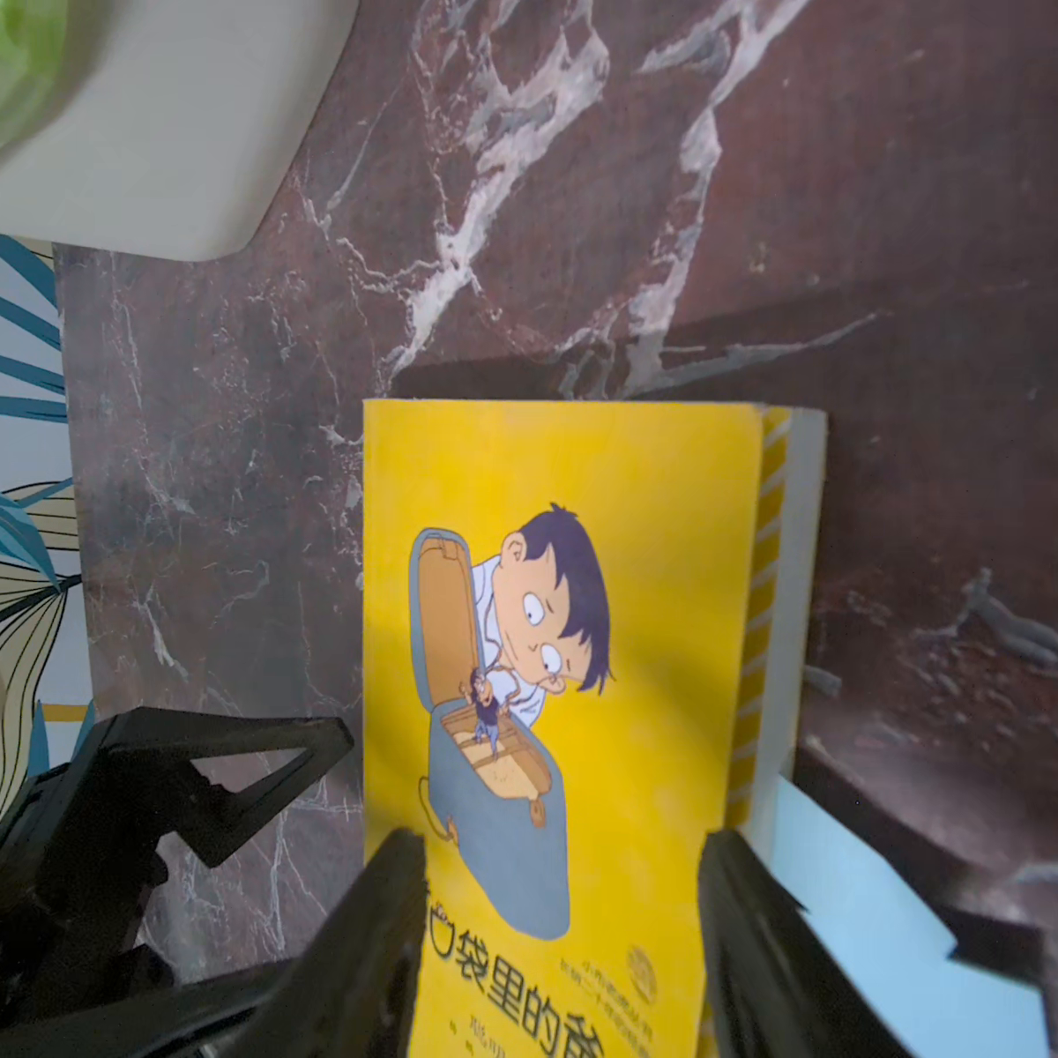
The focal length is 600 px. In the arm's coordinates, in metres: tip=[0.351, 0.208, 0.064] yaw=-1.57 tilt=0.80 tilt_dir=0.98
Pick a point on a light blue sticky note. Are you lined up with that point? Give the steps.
Light blue sticky note: at (952, 1008)
Spot straight below the gripper: (655, 793)
Offset right in the picture ≈ 0.047 m
Offset up in the picture ≈ -0.031 m
Picture right, in the arm's axes = (cos(yaw), sin(yaw)) = (cos(-1.57), sin(-1.57)) = (0.001, -1.000)
Picture up, in the arm's axes = (-sin(yaw), cos(yaw)) = (1.000, 0.001)
Move = offset right · picture right + offset up · picture up = 0.047 · (0.001, -1.000) + (-0.031) · (1.000, 0.001) = (-0.031, -0.047) m
Target = tip + move = (0.351, 0.208) + (-0.031, -0.047) = (0.320, 0.161) m
Length of the move = √((-0.031)² + (-0.047)²) = 0.056 m
Lined up (within 0.02 m)? 0.056 ≥ 0.02, so no
